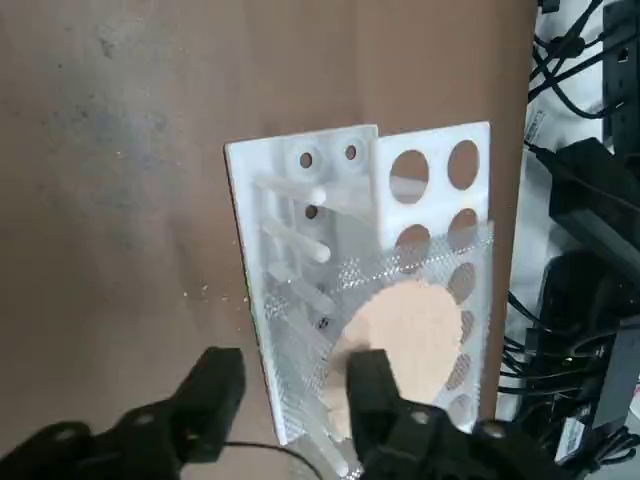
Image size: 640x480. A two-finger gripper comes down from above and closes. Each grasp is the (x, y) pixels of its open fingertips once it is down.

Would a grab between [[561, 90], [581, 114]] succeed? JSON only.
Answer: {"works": false, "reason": "misses"}

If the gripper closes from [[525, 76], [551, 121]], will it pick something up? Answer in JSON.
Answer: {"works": false, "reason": "misses"}

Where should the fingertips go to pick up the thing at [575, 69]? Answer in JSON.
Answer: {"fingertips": [[540, 55], [574, 86]]}

